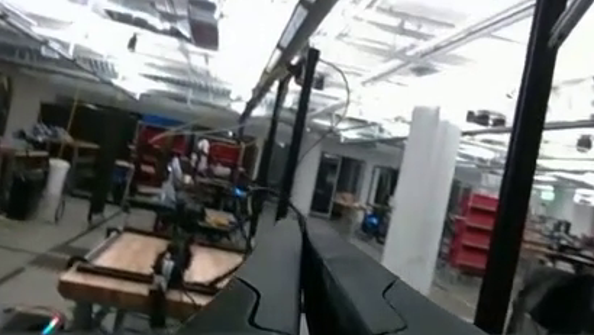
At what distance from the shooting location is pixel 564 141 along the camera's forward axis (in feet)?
16.770

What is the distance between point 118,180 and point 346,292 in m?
5.950

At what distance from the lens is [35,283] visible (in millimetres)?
3586

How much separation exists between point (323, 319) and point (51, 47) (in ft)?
20.419

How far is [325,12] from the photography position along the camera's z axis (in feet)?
9.344

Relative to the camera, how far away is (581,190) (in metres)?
5.196

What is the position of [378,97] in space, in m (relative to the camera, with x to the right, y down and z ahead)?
(0.943, -0.814, 5.563)

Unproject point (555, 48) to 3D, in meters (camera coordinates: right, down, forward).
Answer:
(0.394, -0.182, 0.743)

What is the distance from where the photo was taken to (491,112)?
18.283 feet

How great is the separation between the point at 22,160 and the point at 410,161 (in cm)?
441.6

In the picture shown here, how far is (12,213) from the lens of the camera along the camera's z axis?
16.576 ft

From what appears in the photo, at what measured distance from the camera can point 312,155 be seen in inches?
222.91

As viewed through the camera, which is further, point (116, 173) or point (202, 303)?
point (116, 173)

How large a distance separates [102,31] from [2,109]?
1.510 meters

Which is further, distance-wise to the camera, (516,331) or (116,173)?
(116,173)

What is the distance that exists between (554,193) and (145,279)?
4.945m

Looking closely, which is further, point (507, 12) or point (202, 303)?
point (507, 12)

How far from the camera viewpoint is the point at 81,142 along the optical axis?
553.6 centimetres

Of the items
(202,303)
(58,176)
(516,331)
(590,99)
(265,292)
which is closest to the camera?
(265,292)

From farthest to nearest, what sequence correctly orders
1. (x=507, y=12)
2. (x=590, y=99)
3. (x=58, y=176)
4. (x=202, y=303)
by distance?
(x=58, y=176)
(x=590, y=99)
(x=507, y=12)
(x=202, y=303)

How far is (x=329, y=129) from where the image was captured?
5.568 meters

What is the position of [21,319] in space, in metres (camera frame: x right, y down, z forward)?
(-1.189, 0.656, 1.929)

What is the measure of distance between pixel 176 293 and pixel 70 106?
4.564 meters
